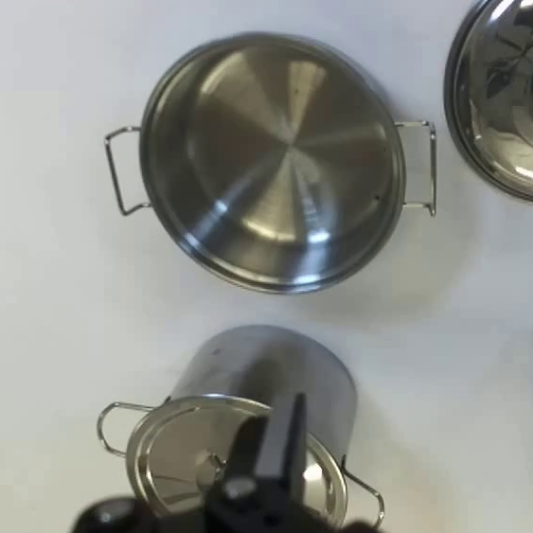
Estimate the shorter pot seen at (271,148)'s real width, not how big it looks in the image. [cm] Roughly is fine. I'd say 10 cm.
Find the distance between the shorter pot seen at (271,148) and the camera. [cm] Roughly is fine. Close to 28 cm.
